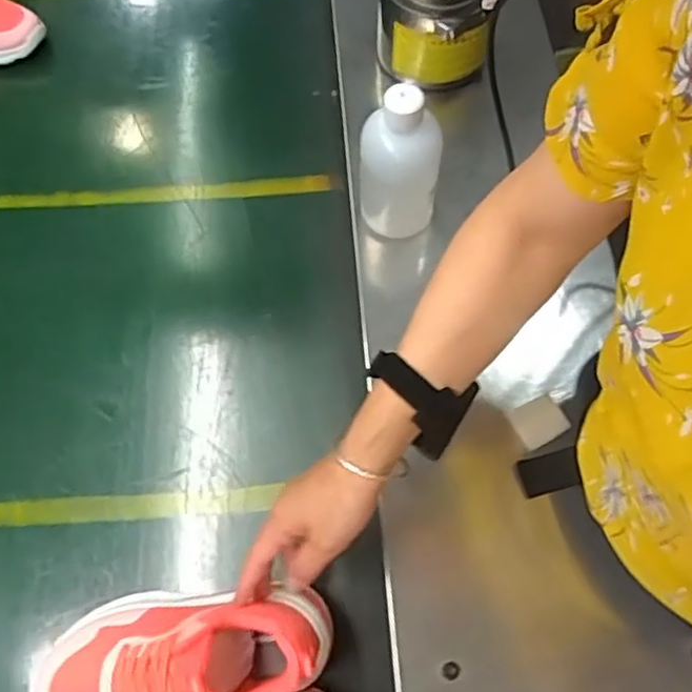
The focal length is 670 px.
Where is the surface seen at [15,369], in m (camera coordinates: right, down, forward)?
(-0.333, 0.022, 0.680)

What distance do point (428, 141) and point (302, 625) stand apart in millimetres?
415

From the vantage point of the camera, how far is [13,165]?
848 mm

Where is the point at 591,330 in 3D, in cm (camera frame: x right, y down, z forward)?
(24.2, -1.6, 65.8)

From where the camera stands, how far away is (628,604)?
24.33 inches

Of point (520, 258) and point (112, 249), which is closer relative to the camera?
point (520, 258)

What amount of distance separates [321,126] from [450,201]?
201 millimetres

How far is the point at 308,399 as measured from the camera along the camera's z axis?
27.14 inches

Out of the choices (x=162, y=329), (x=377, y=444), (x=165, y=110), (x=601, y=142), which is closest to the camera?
(x=601, y=142)

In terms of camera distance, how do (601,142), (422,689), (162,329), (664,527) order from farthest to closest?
(162,329) → (422,689) → (664,527) → (601,142)

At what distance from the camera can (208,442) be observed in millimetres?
659

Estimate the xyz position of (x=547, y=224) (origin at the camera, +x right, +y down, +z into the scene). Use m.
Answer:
(0.129, -0.079, 0.424)

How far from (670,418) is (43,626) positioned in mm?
554

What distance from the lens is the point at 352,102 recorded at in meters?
0.866

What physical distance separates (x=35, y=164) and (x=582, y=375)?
720 millimetres

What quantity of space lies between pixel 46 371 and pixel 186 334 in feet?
0.462

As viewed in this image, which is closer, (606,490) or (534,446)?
(606,490)

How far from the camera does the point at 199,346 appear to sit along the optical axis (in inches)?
27.15

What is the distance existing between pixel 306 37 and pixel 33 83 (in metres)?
0.379

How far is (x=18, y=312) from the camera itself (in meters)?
0.703

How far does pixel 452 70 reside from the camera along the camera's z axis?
0.761 metres

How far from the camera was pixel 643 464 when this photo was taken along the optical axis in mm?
367

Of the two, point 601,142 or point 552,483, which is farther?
point 552,483
